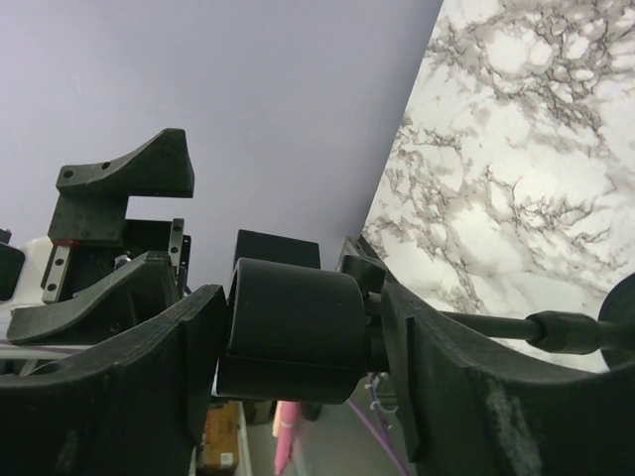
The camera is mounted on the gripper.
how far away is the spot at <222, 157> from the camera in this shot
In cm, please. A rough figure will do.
Estimated at 68 centimetres.
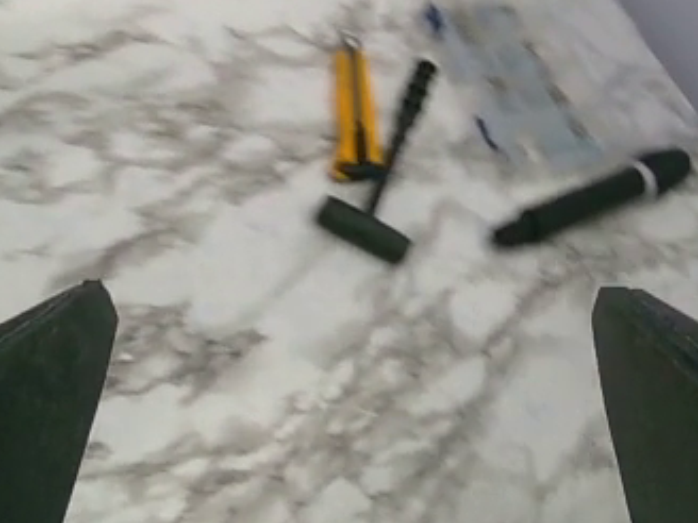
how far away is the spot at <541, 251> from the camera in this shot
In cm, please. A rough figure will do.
Estimated at 68 centimetres.
